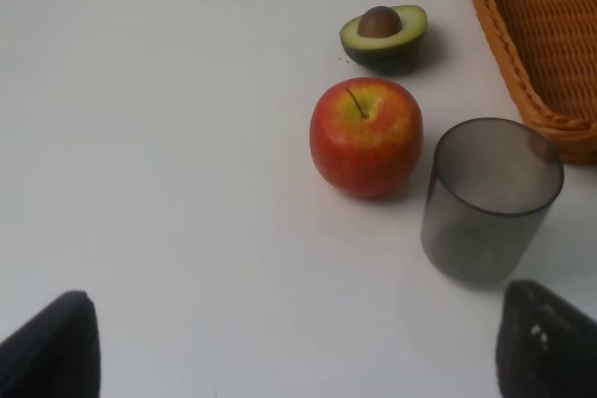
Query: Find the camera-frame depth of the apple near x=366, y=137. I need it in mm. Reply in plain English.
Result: Measured from the camera, the apple near x=366, y=137 is 400 millimeters away.
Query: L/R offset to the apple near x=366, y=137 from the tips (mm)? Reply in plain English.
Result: The side-to-side move that centers the gripper on the apple near x=366, y=137 is 55 millimeters right.
